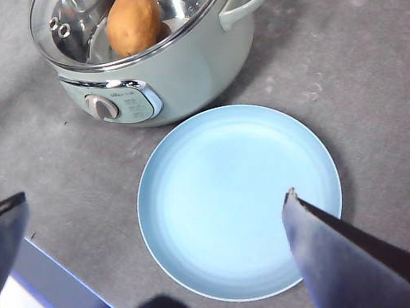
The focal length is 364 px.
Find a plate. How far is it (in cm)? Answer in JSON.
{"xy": [241, 198], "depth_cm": 37.7}
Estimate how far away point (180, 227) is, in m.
0.386
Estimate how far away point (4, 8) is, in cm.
72.1
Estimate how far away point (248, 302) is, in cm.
33.4
